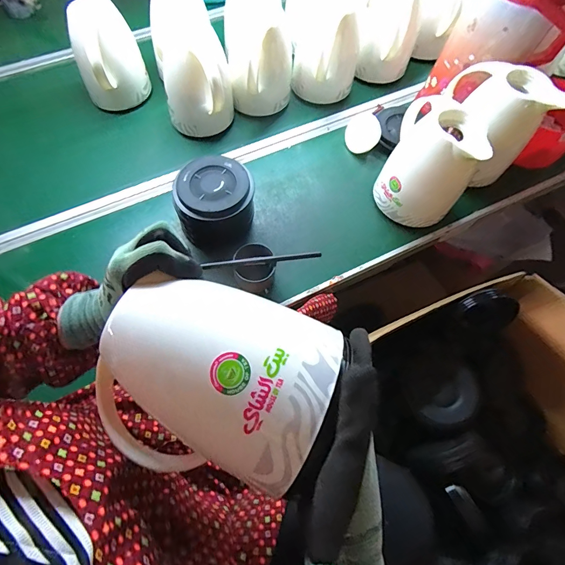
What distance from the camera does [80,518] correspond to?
24.5 cm

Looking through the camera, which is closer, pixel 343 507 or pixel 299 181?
pixel 343 507

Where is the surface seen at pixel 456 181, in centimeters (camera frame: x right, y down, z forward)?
(30.0, -18.0, 62.6)

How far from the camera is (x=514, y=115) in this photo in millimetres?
632

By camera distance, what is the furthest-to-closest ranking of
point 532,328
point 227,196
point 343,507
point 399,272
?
1. point 399,272
2. point 532,328
3. point 227,196
4. point 343,507

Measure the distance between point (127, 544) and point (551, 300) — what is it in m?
0.855

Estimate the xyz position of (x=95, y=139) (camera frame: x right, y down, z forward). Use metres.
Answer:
(-0.422, -0.323, 0.724)

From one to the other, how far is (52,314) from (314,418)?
10.92 inches

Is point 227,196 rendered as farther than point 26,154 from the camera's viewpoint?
No

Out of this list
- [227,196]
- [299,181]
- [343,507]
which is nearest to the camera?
[343,507]

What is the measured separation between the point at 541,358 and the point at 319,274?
0.634 metres

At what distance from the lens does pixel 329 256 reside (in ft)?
2.281

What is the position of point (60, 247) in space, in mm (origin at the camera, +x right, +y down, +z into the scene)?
(-459, -73, 674)

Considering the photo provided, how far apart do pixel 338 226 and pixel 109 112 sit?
23.27 inches

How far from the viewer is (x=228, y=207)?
23.01 inches

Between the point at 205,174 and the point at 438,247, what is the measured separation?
0.805 metres

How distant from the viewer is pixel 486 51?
0.680m

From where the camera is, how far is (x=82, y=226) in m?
0.666

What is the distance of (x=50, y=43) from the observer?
88.2 cm

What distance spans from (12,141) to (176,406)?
78.9cm

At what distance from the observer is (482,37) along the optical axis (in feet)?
2.194

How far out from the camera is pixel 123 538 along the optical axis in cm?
27.3

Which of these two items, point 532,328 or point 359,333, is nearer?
point 359,333
